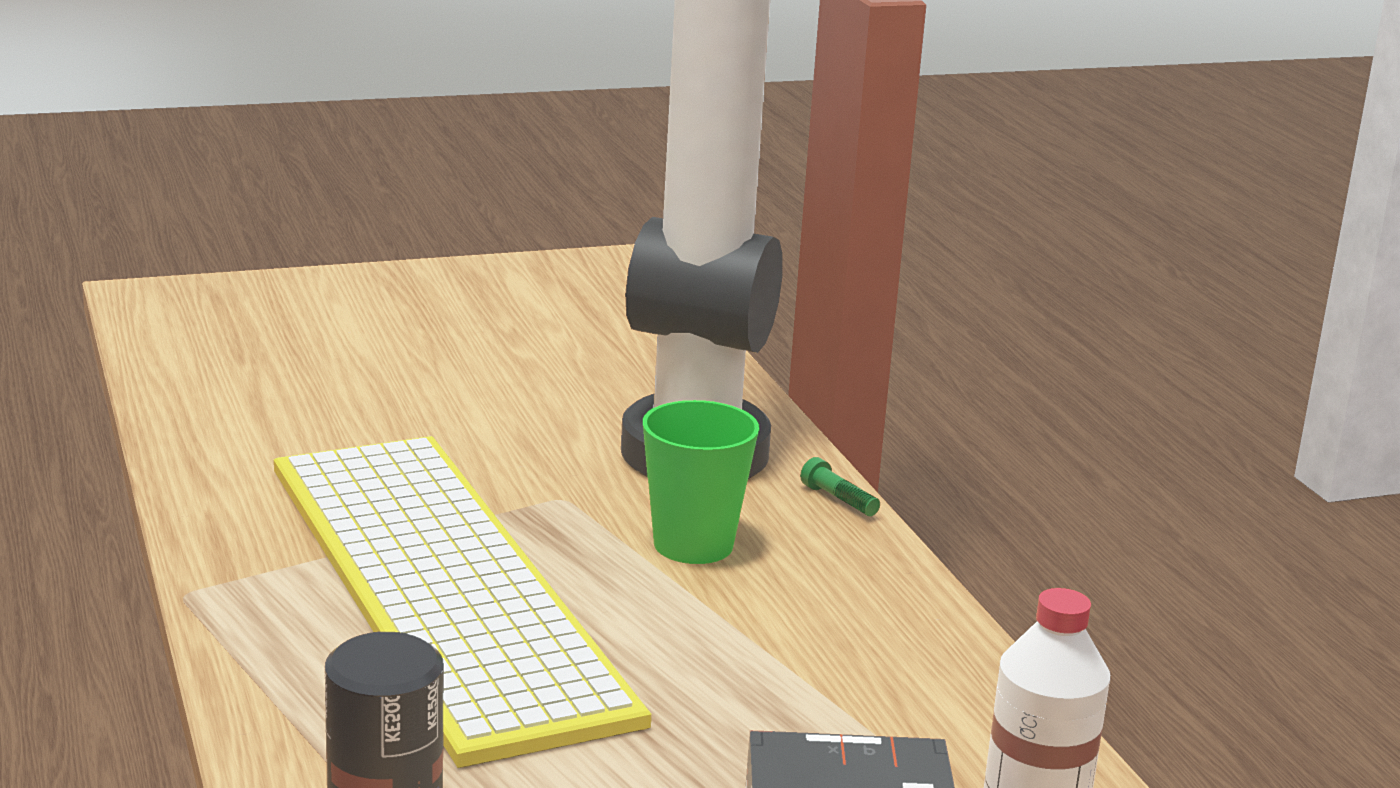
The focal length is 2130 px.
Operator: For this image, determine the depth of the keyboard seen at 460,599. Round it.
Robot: 5 ft
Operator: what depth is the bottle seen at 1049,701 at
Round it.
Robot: 4 ft
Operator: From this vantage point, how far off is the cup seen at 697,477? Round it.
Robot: 5 ft
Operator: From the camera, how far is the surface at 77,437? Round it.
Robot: 12 ft
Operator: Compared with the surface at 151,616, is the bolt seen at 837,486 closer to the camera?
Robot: Yep
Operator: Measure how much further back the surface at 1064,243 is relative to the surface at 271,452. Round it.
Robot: 11 ft
